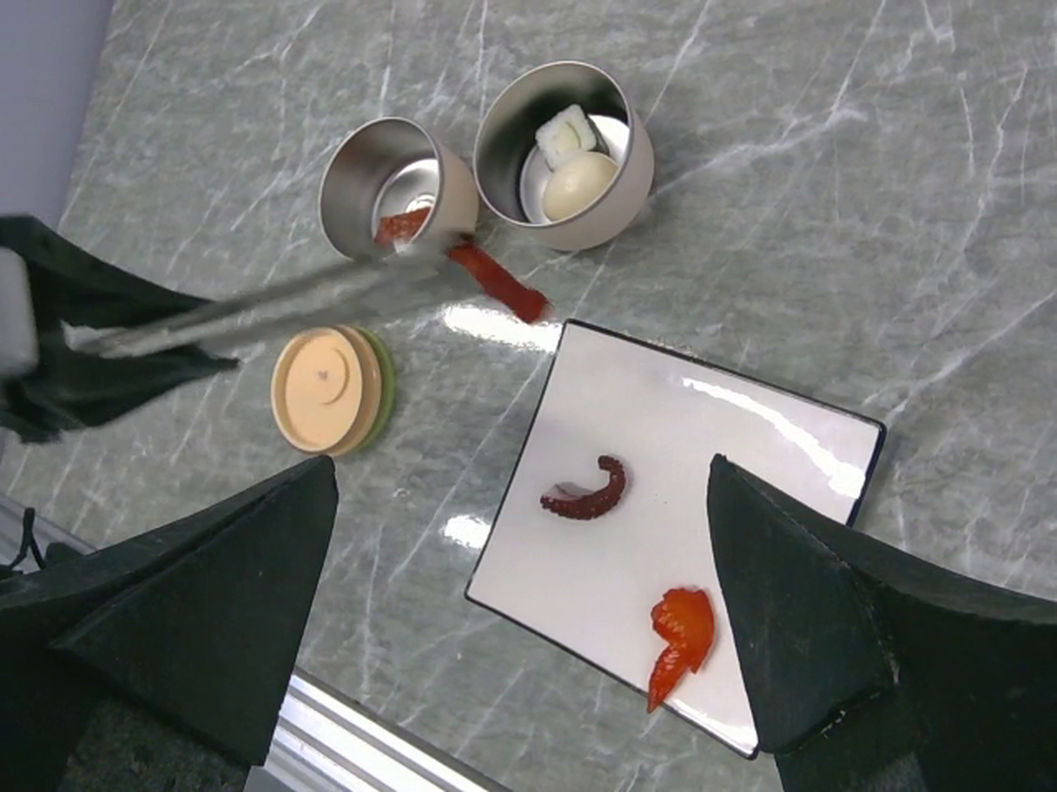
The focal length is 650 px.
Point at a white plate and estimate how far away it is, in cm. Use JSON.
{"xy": [582, 584], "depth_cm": 44.1}
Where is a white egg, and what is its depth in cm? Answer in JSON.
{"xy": [582, 180], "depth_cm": 44.1}
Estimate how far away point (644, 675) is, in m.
0.417
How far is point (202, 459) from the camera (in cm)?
63.7
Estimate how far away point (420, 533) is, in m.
0.519
